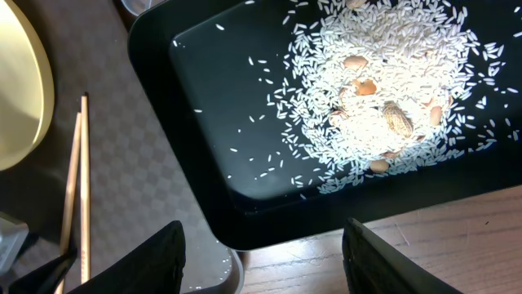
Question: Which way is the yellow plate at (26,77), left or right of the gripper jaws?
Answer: left

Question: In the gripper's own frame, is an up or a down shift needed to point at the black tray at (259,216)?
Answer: down

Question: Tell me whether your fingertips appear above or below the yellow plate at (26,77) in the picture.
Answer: below

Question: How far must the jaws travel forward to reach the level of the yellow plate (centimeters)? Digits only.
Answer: 17.5

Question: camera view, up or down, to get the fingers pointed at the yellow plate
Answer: up

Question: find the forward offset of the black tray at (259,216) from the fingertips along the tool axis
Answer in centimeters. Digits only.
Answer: 12.0

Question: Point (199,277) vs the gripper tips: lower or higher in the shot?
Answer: lower

